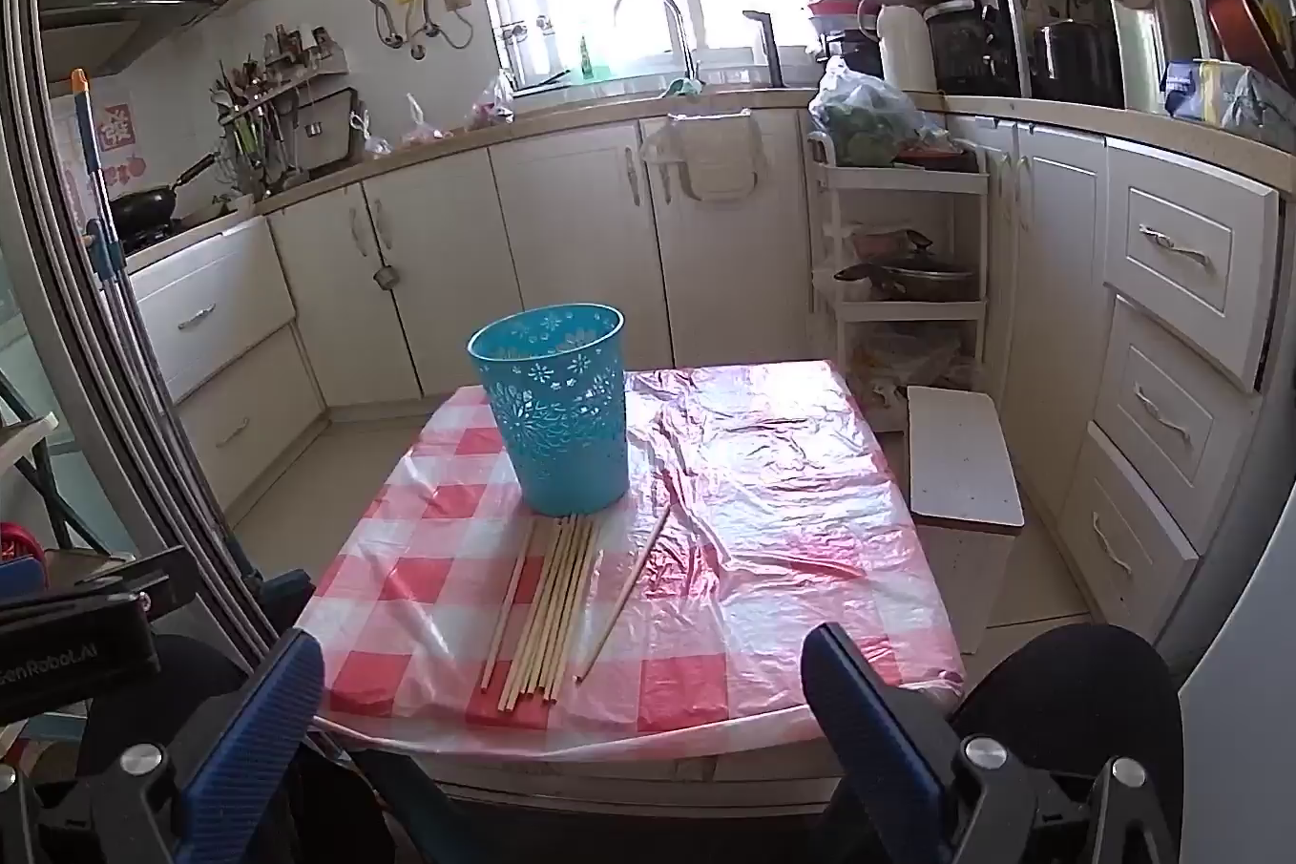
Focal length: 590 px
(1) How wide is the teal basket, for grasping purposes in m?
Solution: Probably around 0.108 m.
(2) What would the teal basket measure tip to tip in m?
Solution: I'd put the teal basket at 0.194 m.
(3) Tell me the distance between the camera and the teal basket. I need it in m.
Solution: Roughly 0.435 m.
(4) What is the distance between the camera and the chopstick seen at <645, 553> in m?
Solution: The depth is 0.456 m.
